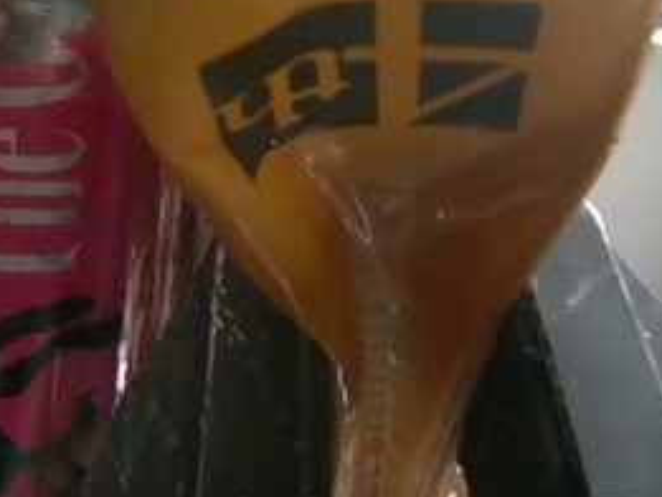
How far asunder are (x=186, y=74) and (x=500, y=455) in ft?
0.11

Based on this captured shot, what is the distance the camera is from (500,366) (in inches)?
2.81

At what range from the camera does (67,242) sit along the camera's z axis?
0.11m

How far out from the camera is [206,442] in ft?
0.22

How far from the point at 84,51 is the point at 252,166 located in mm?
56

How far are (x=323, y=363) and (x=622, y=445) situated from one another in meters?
0.02

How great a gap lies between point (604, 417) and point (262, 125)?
2.9 centimetres

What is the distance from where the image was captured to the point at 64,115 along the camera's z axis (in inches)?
4.36

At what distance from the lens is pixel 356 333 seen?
0.07m

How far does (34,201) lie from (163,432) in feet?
0.17

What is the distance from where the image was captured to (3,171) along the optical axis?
0.11 meters

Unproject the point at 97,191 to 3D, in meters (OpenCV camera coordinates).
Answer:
(-0.026, -0.006, 0.112)

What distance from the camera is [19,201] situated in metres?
0.11

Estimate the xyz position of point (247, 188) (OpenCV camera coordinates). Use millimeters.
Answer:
(-5, -4, 64)

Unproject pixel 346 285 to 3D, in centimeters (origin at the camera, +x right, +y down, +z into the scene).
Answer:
(0.1, 0.2, 6.8)

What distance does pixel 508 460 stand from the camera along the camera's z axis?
7.1cm

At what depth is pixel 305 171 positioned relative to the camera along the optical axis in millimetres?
63

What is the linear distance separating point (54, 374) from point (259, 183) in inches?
2.33
